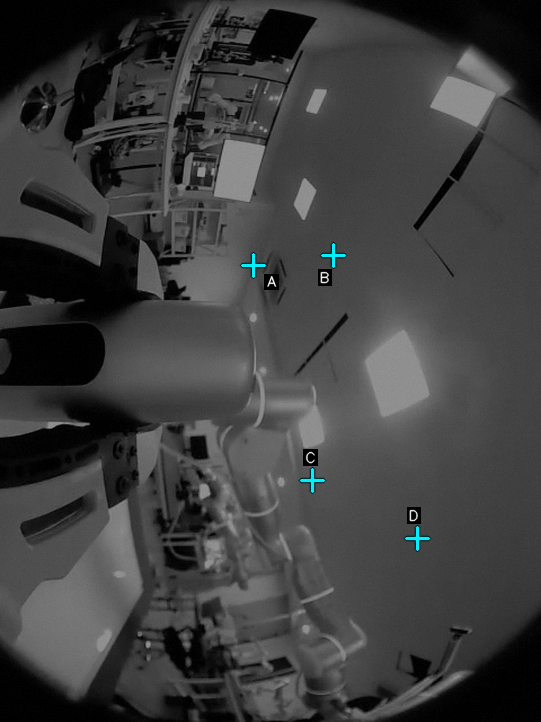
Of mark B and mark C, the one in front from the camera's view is mark B.
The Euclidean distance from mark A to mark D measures 5.72 m.
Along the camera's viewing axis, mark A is 5.23 m out.
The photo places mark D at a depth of 1.39 m.
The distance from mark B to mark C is 3.19 m.
